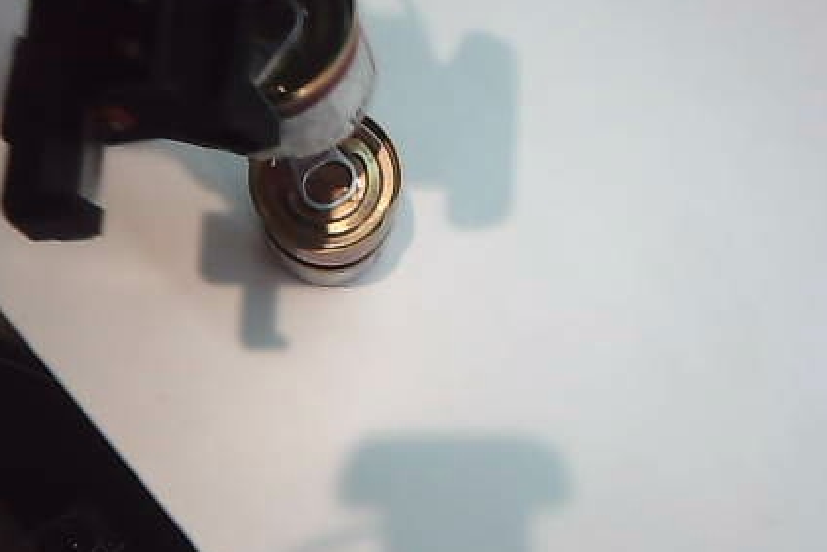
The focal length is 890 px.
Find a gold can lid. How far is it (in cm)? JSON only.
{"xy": [327, 211], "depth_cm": 32.2}
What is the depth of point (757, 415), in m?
0.39
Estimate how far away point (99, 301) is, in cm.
37.9
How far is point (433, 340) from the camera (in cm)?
38.4
